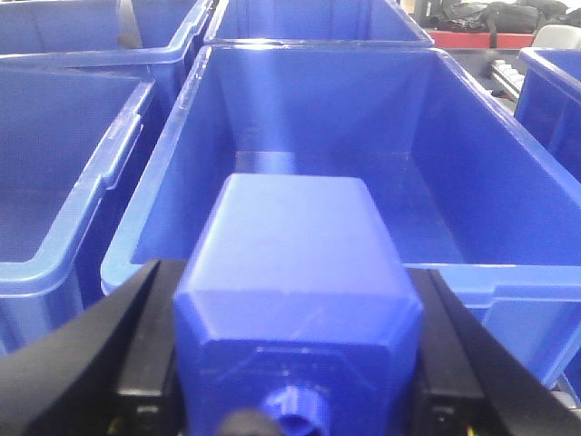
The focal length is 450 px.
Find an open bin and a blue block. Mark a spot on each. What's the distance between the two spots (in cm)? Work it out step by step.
Open bin: pixel (472, 228), depth ~ 51.0 cm
Blue block: pixel (295, 301), depth ~ 7.3 cm
Gap across the image ~ 21.6 cm
Depth gap = 51.0 - 7.3 = 43.7 cm
Distance = sqrt(gap across the image**2 + depth gap**2) = sqrt(21.6**2 + 43.7**2) = 48.7 cm
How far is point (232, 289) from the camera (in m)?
0.075
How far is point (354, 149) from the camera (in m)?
0.728
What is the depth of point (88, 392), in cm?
6.9
